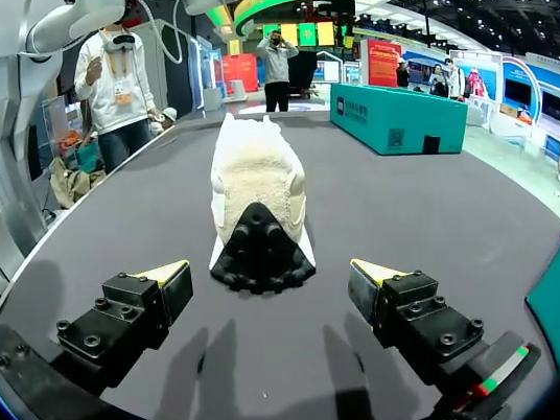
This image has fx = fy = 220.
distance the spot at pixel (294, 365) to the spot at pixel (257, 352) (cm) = 2.7
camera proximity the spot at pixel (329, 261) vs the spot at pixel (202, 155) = spot at pixel (329, 261)
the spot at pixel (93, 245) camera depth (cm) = 21.2
